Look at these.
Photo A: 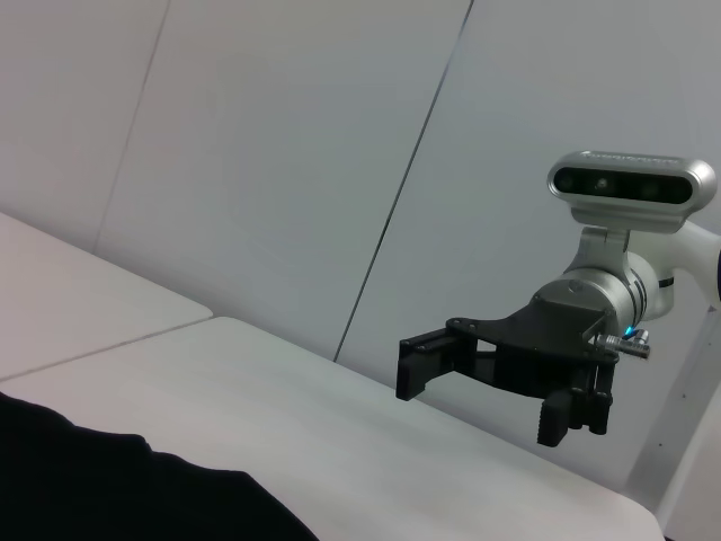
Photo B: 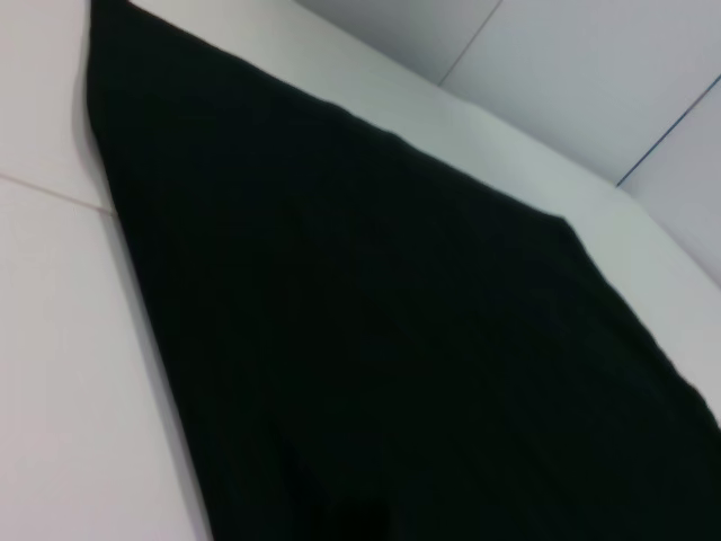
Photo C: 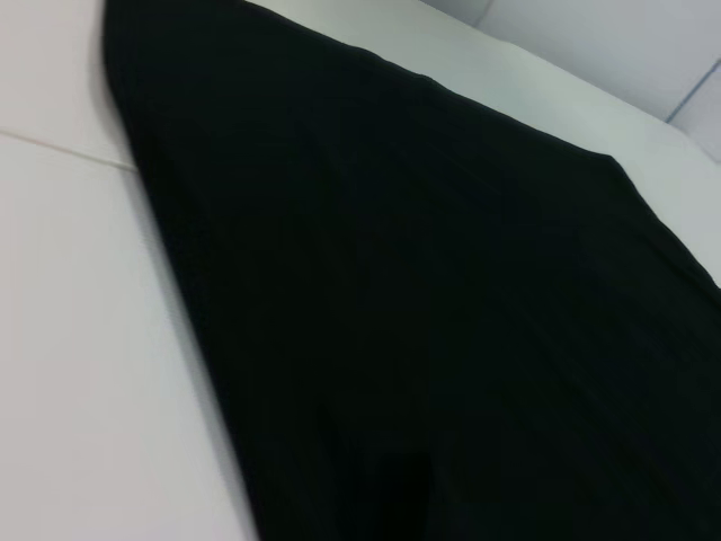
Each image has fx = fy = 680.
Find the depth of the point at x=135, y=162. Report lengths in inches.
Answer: 12.5
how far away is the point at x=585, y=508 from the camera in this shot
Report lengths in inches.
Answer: 11.4
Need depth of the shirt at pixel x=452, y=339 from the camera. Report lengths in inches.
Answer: 13.1
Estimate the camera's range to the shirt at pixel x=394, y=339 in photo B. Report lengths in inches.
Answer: 14.9
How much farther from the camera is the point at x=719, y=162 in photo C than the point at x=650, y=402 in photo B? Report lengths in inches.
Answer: 22.3
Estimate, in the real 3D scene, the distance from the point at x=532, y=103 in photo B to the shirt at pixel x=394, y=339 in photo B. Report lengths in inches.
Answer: 31.4
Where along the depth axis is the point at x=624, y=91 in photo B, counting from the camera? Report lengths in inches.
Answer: 43.2
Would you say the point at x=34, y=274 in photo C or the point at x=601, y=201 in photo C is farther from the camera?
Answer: point at x=601, y=201 in photo C
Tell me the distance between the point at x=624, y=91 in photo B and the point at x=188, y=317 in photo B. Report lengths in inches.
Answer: 39.2
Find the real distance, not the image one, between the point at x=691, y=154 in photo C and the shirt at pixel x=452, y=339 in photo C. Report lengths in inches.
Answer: 33.3
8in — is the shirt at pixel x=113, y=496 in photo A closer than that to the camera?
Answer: No
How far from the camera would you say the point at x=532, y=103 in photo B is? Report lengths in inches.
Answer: 42.1
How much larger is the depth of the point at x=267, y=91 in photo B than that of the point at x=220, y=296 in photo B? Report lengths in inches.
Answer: 9.0
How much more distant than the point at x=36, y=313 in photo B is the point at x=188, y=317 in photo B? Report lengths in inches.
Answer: 1.7
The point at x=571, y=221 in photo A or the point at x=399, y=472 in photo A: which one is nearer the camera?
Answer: point at x=399, y=472 in photo A
